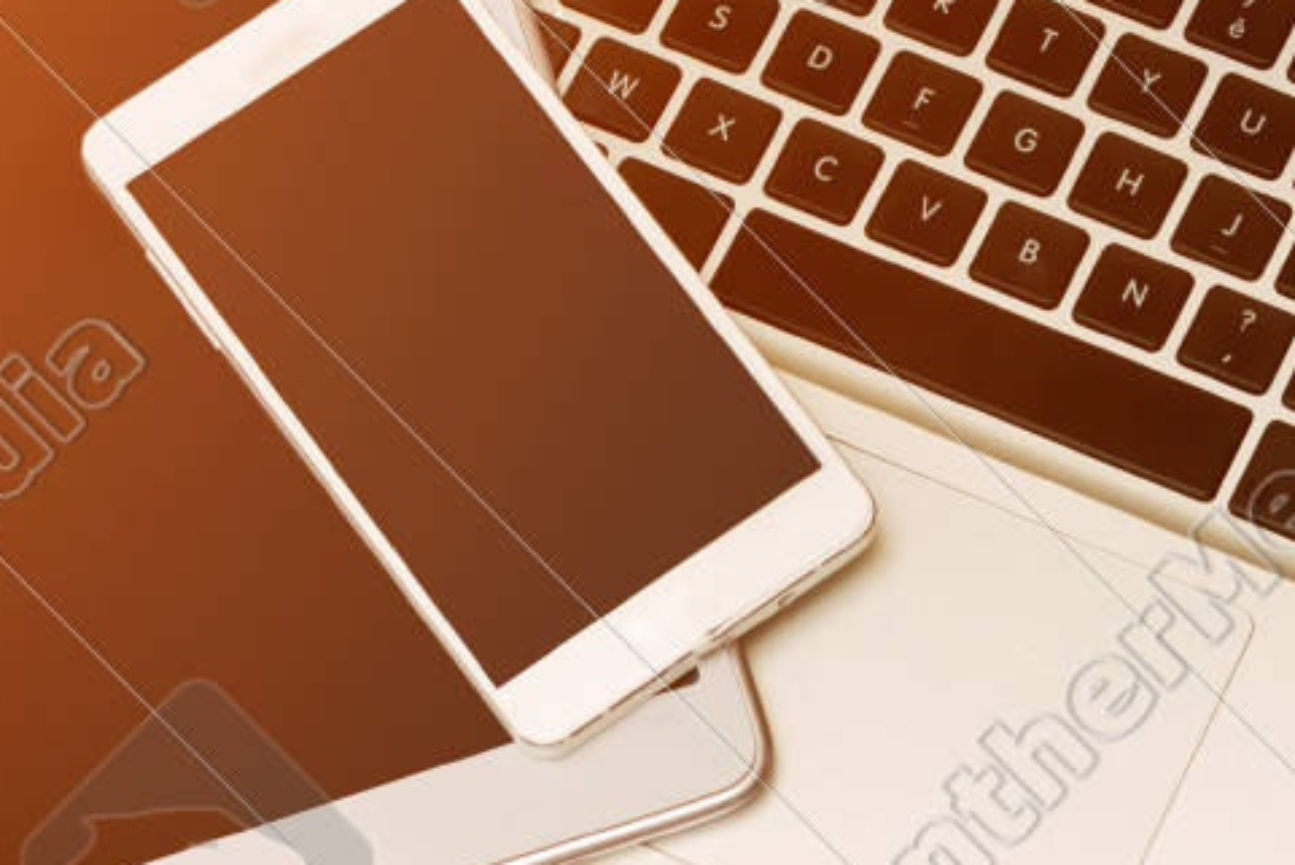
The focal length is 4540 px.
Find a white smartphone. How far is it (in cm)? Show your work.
Location: (475, 338)
Edges: (227, 36), (722, 639)
Apparent span = sqrt((722 - 227)^2 + (639 - 36)^2) = 780 px
True span ≈ 13.5 cm
Depth = focal length * true span / apparent span = 4540 * 13.5 / 780 = 78.6 cm
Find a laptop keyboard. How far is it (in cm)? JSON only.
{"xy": [1245, 187], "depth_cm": 79.5}
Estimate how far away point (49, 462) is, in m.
0.785
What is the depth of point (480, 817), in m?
0.771
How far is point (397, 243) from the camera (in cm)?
78.6
